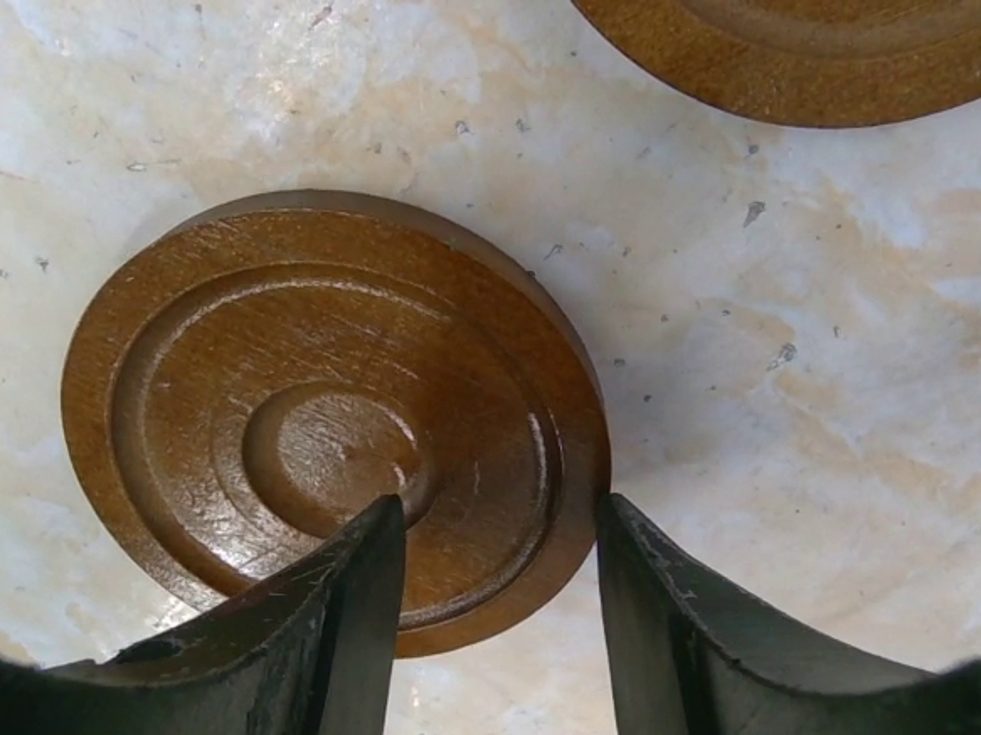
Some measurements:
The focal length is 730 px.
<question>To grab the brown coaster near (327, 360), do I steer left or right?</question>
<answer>Left.</answer>
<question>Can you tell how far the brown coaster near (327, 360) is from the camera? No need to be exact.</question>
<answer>Roughly 14cm.</answer>
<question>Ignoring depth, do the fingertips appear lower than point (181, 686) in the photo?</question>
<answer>No.</answer>
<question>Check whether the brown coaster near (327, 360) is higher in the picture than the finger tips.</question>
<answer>Yes.</answer>
